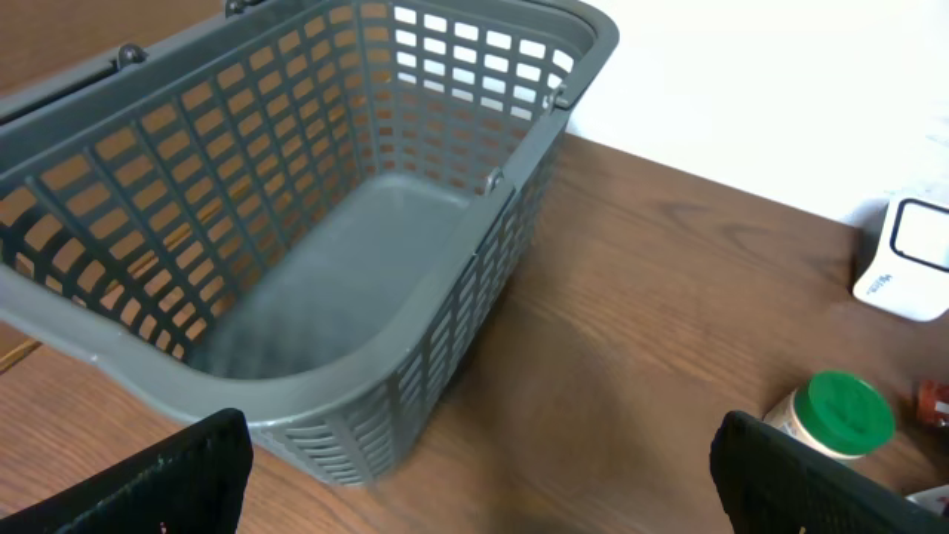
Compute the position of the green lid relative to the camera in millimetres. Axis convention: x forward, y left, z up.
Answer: (389, -300, -120)
